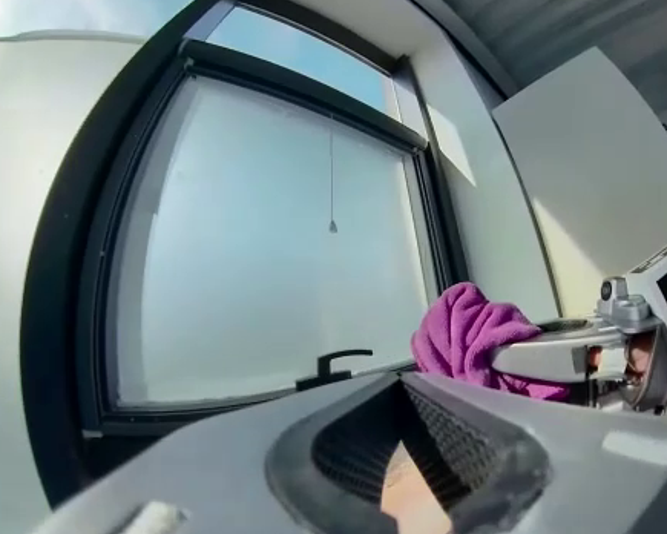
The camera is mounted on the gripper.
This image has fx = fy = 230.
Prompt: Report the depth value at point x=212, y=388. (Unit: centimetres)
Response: 42.8 cm

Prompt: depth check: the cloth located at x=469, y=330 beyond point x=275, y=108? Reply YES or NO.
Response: NO

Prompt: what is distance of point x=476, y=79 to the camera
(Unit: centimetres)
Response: 69.7 cm

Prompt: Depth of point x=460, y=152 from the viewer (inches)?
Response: 27.6 in

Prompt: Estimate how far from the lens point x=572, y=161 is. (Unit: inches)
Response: 14.6 in

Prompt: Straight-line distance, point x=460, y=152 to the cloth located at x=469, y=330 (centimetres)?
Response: 81.4 cm

